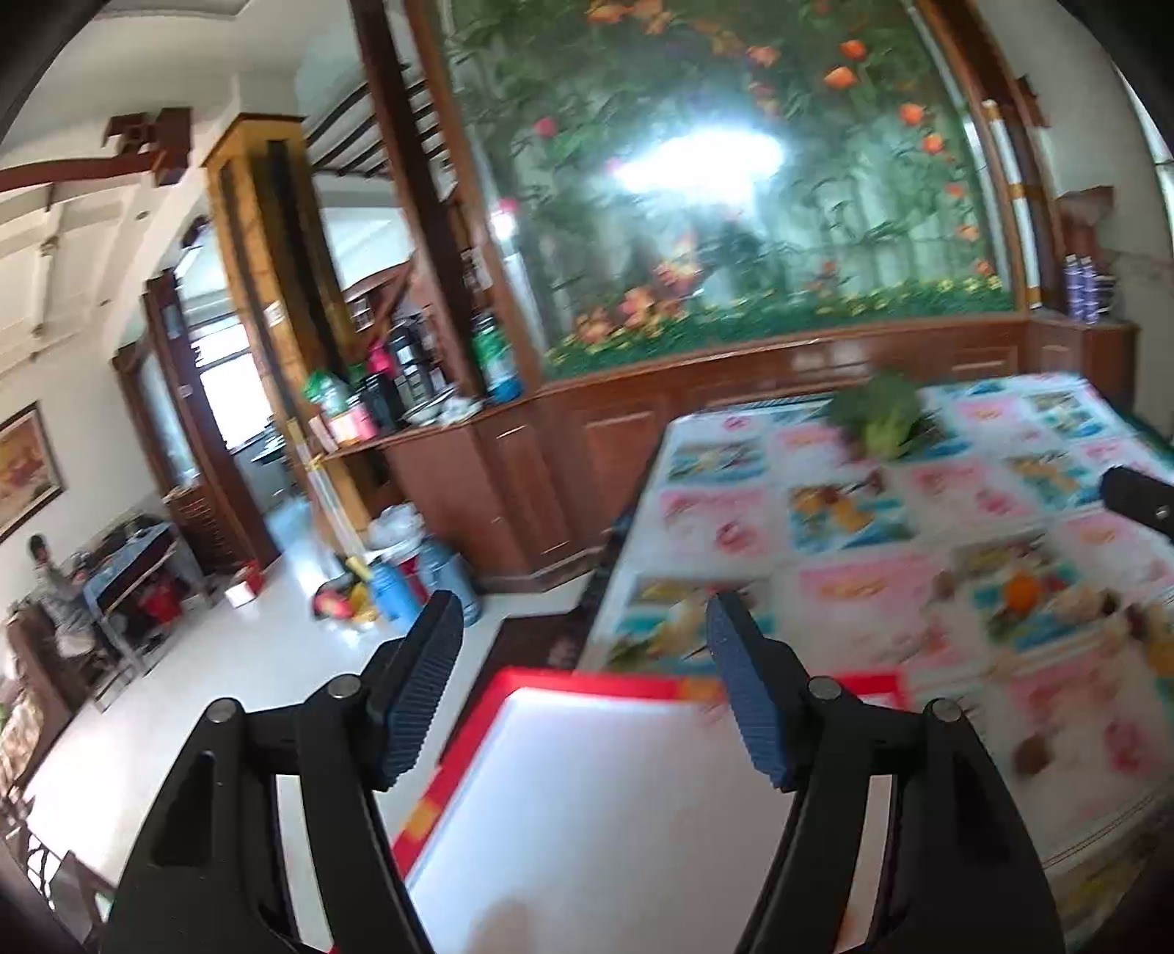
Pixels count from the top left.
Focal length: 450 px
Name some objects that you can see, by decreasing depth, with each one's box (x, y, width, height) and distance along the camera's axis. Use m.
1. green plastic bottle: [472, 310, 50, 94]; 1.426 m
2. brown round object: [933, 570, 25, 32]; 0.264 m

